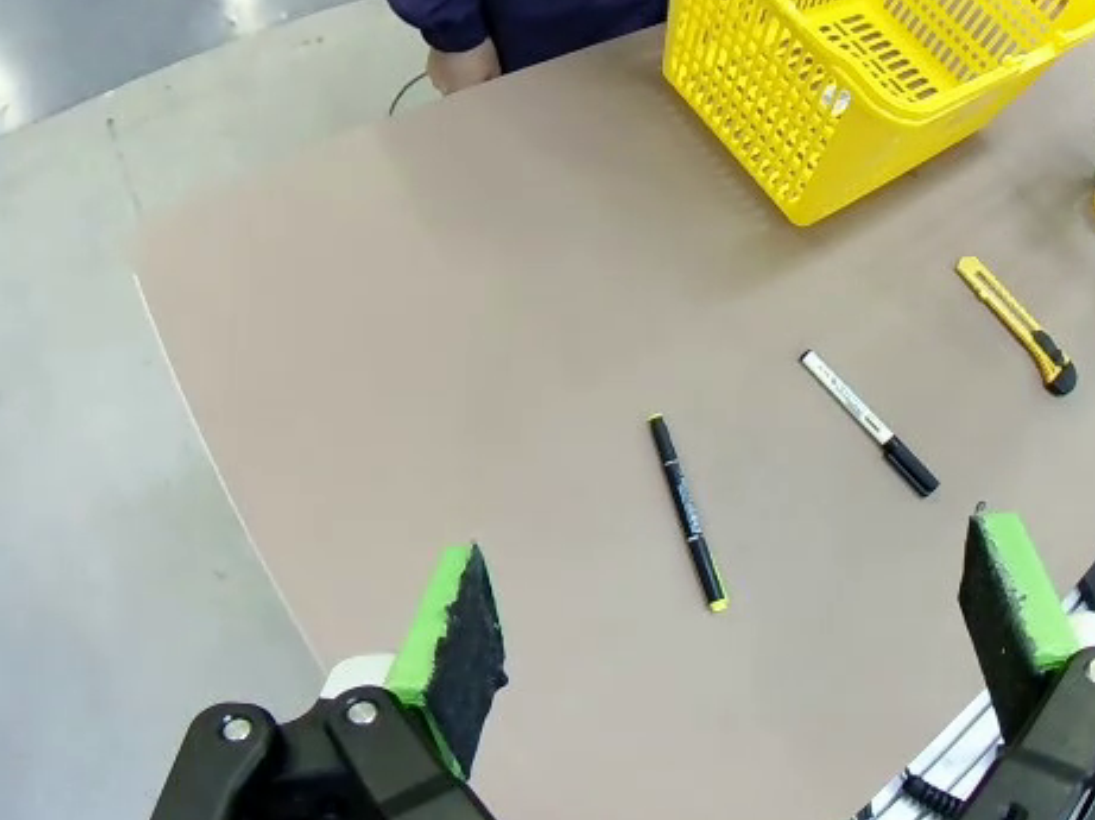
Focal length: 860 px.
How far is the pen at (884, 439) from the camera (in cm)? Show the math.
Physical size ≈ 13.7 cm
Endpoints: (804, 352), (931, 491)
Apparent size = √((931 − 804)² + (491 − 352)²) = 188 px
Depth = focal length × physical size ÷ apparent size = 860 × 13.7 ÷ 188 = 62.7 cm
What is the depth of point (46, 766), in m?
0.93
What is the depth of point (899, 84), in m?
0.80
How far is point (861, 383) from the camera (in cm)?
62.5
